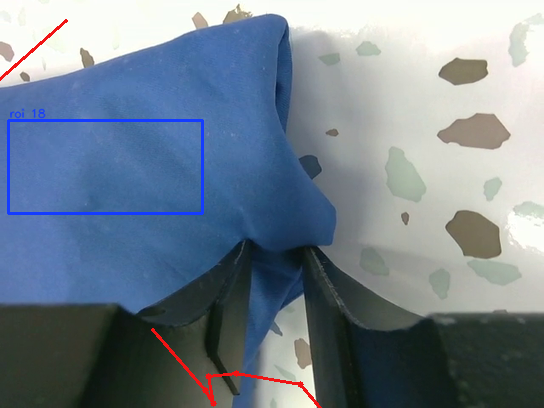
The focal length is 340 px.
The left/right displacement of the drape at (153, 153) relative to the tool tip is 4.3 cm left.
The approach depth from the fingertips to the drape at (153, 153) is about 0.9 cm.
